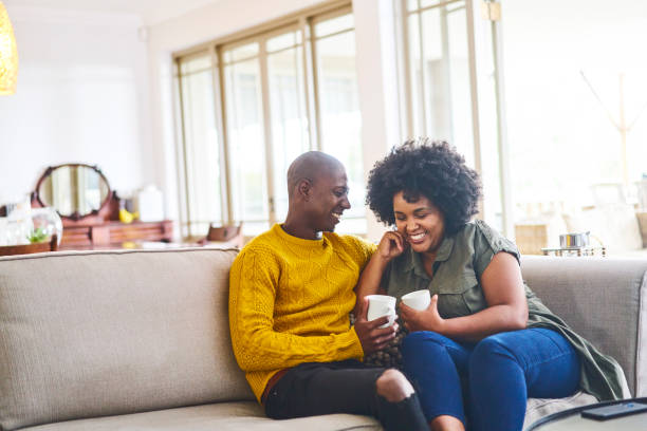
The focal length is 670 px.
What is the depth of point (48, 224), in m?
3.325
